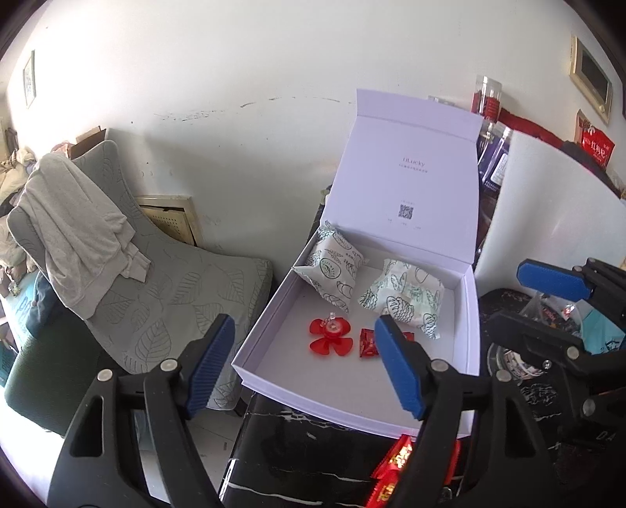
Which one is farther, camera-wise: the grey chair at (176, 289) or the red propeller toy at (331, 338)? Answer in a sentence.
Measured from the camera, the farther of the grey chair at (176, 289) and the red propeller toy at (331, 338) is the grey chair.

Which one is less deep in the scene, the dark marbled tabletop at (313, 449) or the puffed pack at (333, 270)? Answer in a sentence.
Of the dark marbled tabletop at (313, 449) and the puffed pack at (333, 270), the one in front from the camera's view is the dark marbled tabletop.

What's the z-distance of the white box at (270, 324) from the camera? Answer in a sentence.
From the lens, the white box at (270, 324) is about 0.244 meters away.

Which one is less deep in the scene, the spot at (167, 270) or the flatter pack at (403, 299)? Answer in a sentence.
Of the spot at (167, 270) and the flatter pack at (403, 299), the camera is closer to the flatter pack at (403, 299).

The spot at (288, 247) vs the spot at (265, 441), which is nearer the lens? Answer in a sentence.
Comparing the spot at (288, 247) with the spot at (265, 441), the nearer to the camera is the spot at (265, 441).

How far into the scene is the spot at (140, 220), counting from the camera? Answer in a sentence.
Relative to the camera, the spot at (140, 220) sits at a depth of 0.650 meters.

